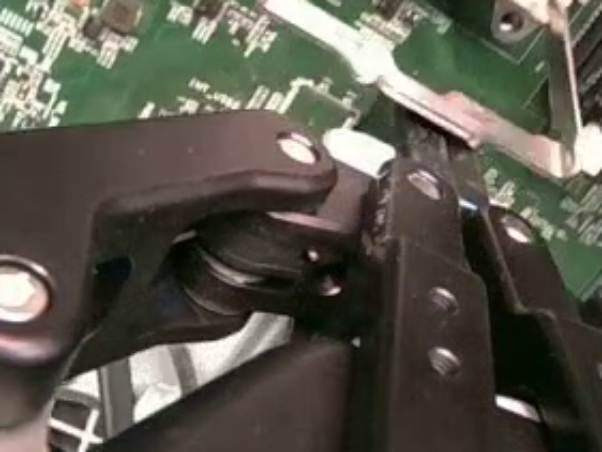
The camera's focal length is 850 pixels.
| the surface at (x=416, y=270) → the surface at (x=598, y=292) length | 4.0 centimeters. |
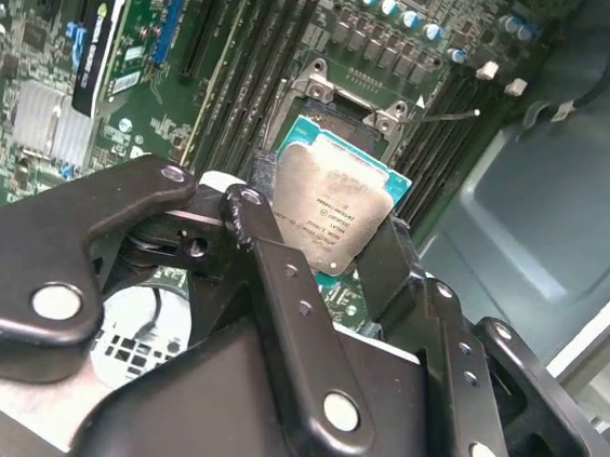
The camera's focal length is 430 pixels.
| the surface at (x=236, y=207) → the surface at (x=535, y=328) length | 15.1 centimeters. |
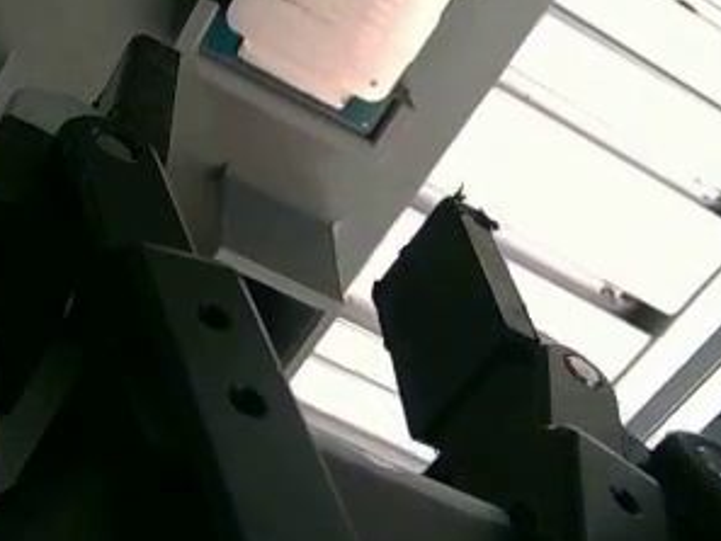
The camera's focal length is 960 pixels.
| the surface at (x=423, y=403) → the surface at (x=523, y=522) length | 3.9 centimeters. |
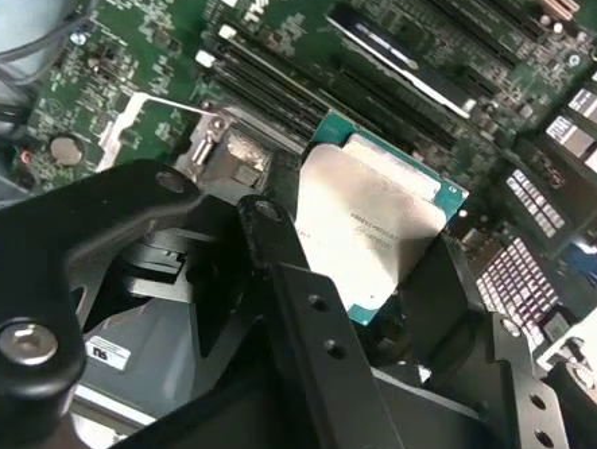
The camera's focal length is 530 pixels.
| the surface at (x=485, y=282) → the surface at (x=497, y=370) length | 26.9 centimeters. |
